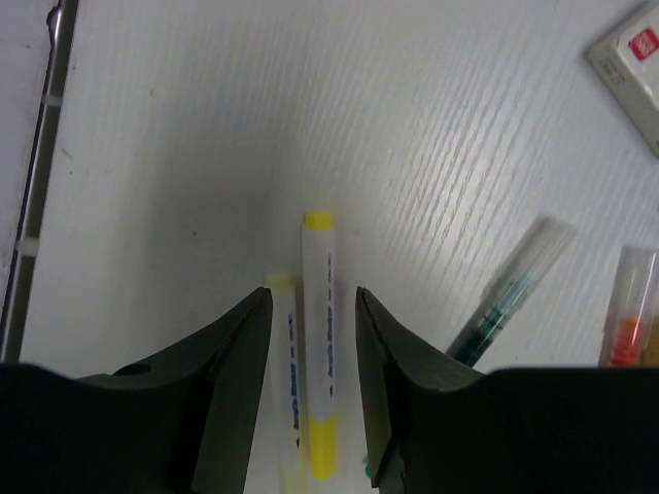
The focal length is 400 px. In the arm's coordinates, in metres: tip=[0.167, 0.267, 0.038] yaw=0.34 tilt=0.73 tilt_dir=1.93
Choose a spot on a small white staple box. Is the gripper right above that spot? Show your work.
Small white staple box: pixel (625, 57)
Spot straight below the gripper: (316, 282)
Error right in the picture ≈ 0.111 m
Error up in the picture ≈ 0.087 m
Picture right, in the arm's axes = (cos(yaw), sin(yaw)) = (cos(0.34), sin(0.34)) = (0.943, 0.333)
Picture up, in the arm's axes = (-sin(yaw), cos(yaw)) = (-0.333, 0.943)
Move = error right · picture right + error up · picture up = 0.111 · (0.943, 0.333) + 0.087 · (-0.333, 0.943) = (0.076, 0.119) m
Goal = tip + move = (0.167, 0.267) + (0.076, 0.119) = (0.243, 0.386) m
Distance to move = √(0.076² + 0.119²) = 0.141 m
Lined up (within 0.02 m)? 0.141 ≥ 0.02, so no
